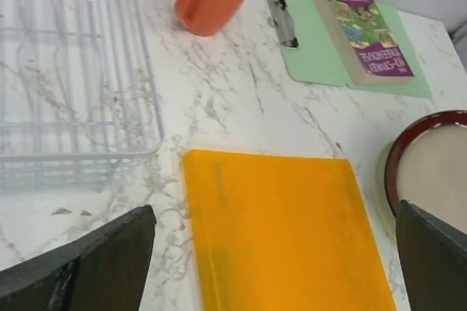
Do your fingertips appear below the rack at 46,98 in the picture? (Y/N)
Y

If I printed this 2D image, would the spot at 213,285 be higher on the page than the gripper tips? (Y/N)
N

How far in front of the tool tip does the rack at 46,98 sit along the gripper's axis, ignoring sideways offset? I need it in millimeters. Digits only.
238

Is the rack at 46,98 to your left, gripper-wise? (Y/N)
Y

